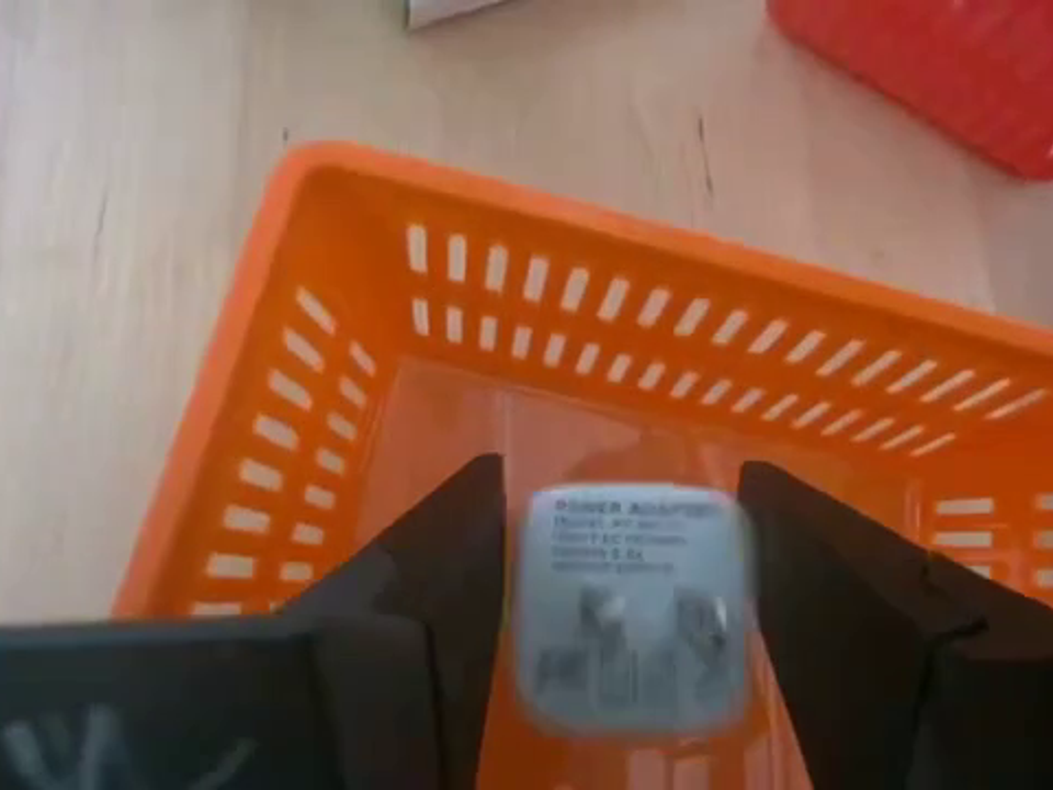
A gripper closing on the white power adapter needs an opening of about 3 cm.
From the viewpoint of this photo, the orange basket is 12 cm away.
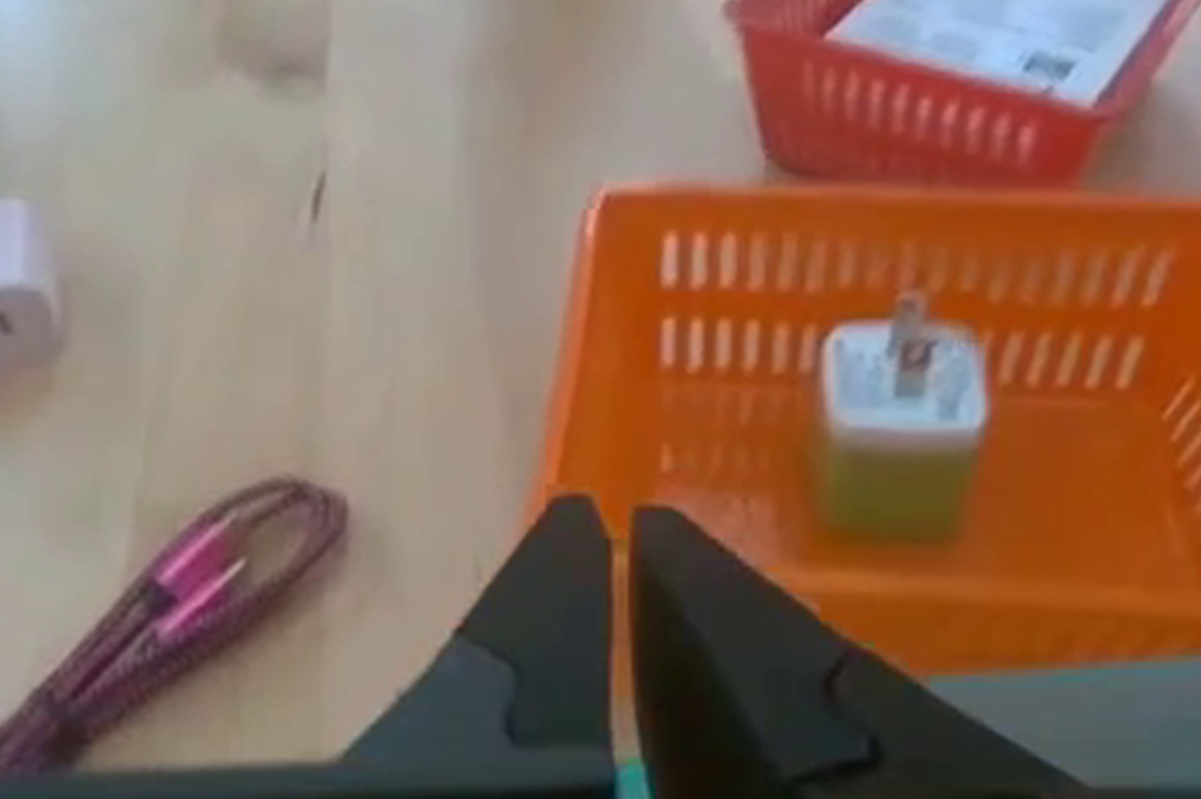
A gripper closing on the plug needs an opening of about 3 cm.
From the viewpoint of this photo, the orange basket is 26 cm away.
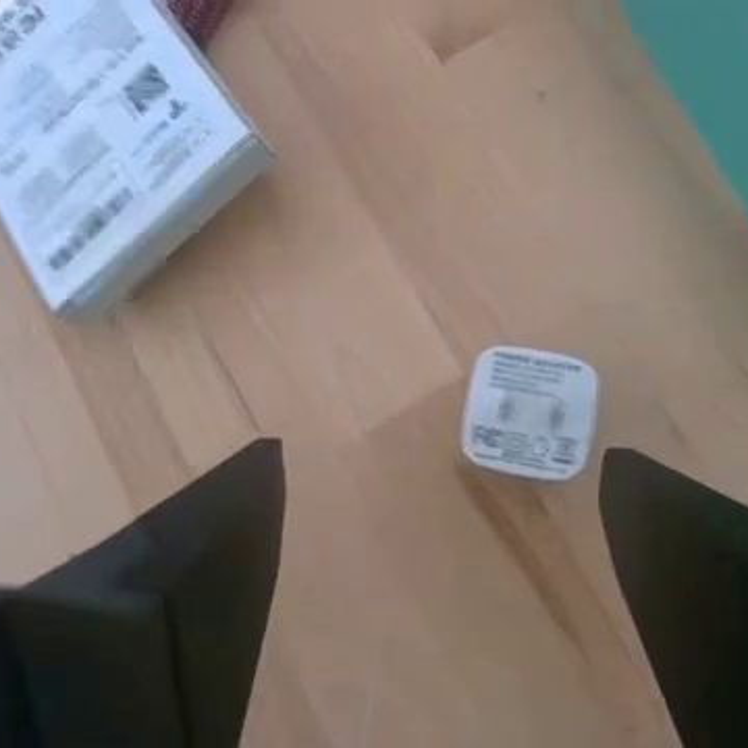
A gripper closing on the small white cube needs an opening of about 3 cm.
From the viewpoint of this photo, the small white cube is 17 cm away.
